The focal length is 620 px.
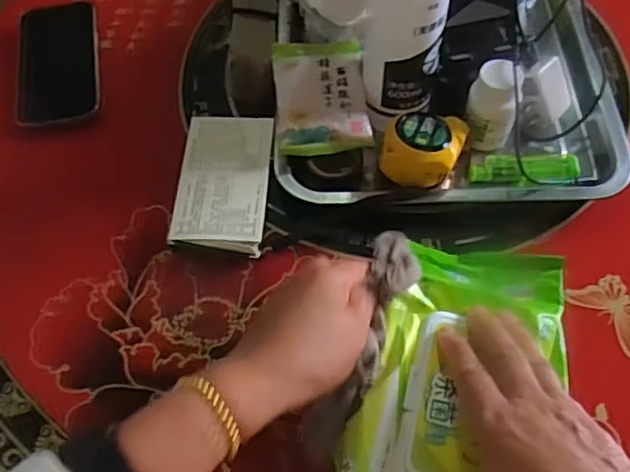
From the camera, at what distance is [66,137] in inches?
23.07

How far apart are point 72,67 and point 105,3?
9.6 cm

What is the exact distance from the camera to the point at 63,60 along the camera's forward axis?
58.0 centimetres

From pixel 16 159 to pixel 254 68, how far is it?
9.23 inches

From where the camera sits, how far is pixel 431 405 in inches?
14.90

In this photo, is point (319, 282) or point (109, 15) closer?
point (319, 282)

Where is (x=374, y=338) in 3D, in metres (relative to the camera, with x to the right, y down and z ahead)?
(0.037, 0.064, 0.386)

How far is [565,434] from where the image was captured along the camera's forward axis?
1.036 ft

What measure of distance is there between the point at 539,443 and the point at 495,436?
0.022 m

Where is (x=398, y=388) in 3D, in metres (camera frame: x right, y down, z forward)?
(0.052, 0.095, 0.384)

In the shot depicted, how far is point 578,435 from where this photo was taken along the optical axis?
1.043 feet

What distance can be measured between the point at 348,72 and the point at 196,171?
0.487 feet

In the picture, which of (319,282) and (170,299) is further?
(170,299)

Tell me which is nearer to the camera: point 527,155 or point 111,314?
point 111,314

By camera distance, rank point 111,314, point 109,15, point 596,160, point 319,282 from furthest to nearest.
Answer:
point 109,15 > point 596,160 > point 111,314 > point 319,282

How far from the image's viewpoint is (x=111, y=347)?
44.8 cm

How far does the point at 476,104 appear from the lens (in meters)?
0.487

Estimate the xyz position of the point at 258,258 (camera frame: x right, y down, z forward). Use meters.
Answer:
(-0.044, 0.017, 0.475)

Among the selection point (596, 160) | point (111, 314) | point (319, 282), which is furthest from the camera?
point (596, 160)

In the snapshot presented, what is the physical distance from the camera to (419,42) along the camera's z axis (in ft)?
1.456

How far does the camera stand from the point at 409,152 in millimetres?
466

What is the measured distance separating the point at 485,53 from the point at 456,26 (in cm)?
3.6

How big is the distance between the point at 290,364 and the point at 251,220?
6.89 inches
